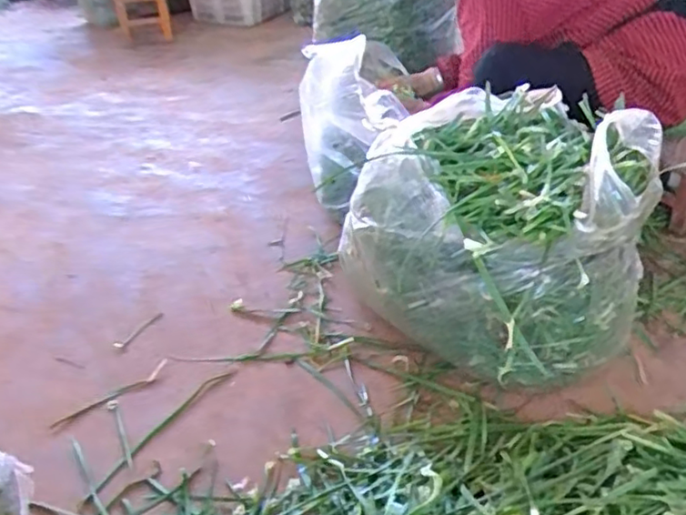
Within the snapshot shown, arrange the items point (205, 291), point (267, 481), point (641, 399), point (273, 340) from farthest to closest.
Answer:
point (205, 291) > point (273, 340) > point (641, 399) > point (267, 481)

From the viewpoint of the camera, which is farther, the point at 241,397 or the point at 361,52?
the point at 361,52

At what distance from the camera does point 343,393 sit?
111.0cm

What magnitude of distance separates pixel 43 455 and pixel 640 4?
53.80 inches

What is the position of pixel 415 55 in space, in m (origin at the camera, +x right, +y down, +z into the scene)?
(0.221, -0.618, 1.905)

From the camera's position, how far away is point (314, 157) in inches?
62.53

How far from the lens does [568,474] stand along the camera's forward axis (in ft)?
2.700

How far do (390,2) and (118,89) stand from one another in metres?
1.160

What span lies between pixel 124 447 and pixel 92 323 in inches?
13.27

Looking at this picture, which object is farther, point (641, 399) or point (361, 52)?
point (361, 52)

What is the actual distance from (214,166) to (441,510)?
1310 mm

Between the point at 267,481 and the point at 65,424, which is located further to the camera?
the point at 65,424

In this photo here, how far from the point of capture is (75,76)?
2.463 metres

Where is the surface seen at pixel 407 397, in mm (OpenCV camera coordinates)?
(110, 240, 1072)

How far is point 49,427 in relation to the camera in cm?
108.3

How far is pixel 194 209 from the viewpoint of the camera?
1.645 m

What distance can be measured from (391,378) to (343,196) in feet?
1.754

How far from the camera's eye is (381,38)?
171.3 cm

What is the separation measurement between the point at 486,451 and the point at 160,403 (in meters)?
0.562

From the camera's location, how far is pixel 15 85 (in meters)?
2.498

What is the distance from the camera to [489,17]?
131.4 centimetres

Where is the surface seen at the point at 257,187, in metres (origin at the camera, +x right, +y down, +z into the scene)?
(-0.234, -0.191, 1.717)

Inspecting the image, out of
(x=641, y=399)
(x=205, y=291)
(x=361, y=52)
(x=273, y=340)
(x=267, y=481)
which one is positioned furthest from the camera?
(x=361, y=52)
